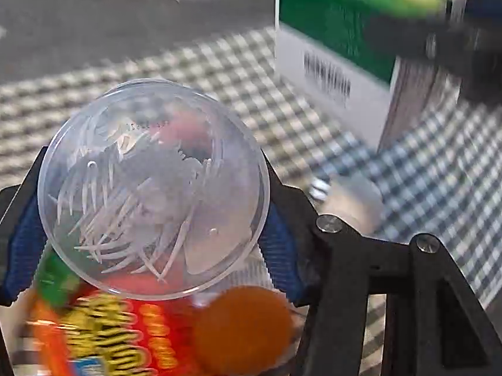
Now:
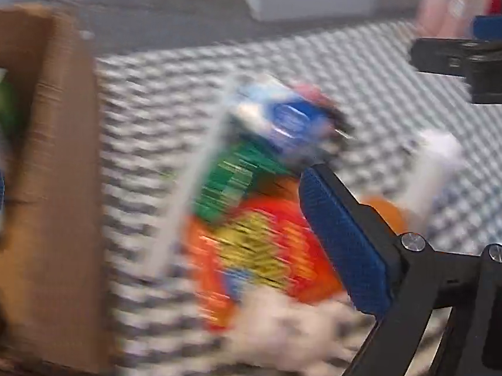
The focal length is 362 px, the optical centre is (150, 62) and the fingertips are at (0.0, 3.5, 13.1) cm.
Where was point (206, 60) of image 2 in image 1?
[69, 89]
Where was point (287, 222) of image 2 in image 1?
[145, 304]
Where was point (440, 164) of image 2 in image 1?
[357, 212]
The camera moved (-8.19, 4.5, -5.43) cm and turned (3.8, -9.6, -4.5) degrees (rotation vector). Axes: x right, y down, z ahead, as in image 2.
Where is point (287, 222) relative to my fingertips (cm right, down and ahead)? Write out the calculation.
In image 1: (145, 304)
Lens distortion: too large to triangulate
Depth ≈ 22.6 cm
Right of the camera ≈ 9.7 cm
Down from the camera ≈ 11.3 cm
Offset = (right, down, depth) − fingertips = (9.7, 11.3, 22.6) − (0.0, 3.5, 13.1) = (9.7, 7.8, 9.5) cm
Would the fingertips close on that exact spot? no
